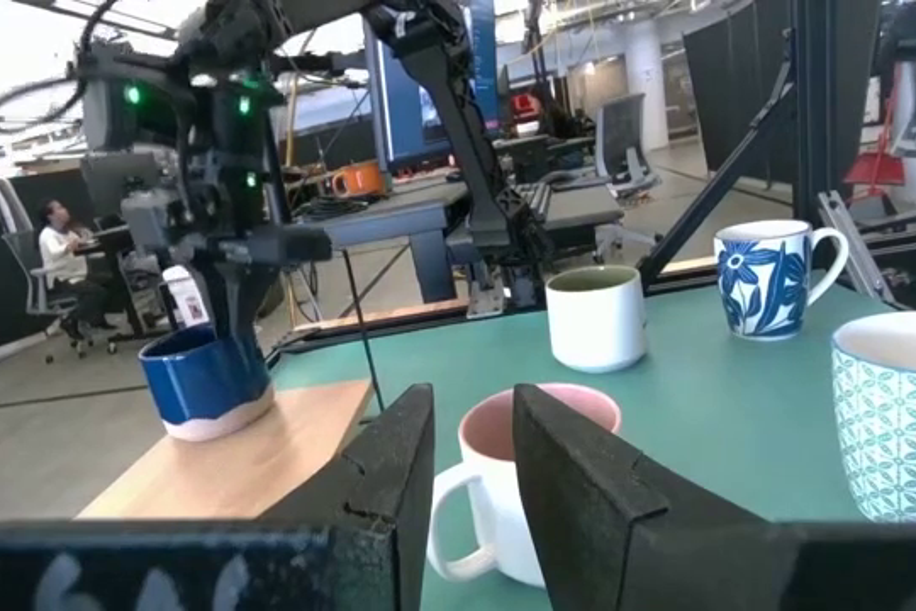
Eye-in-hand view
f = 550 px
- From the wrist camera, does the blue mug near 204,382 show up left or right of the gripper? Tell me briefly.
- That's left.
- The blue mug near 204,382 — how far ahead of the fingertips along the approach axis? Tell me briefly.
- 34.0 cm along the approach axis.
